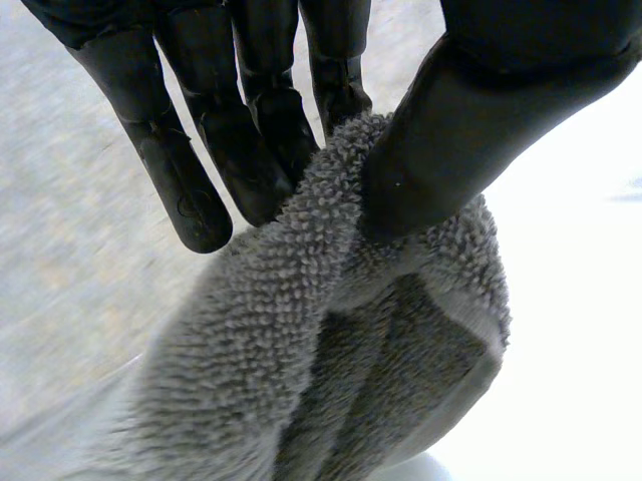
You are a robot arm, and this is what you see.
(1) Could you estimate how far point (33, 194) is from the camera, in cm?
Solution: 47.7 cm
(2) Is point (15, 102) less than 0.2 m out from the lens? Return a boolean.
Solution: False
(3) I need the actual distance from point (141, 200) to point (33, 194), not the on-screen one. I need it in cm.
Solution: 12.2 cm
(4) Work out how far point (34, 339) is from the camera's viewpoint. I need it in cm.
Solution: 48.6 cm
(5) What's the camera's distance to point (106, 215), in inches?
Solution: 20.3 in
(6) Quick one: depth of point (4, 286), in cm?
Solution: 46.9 cm
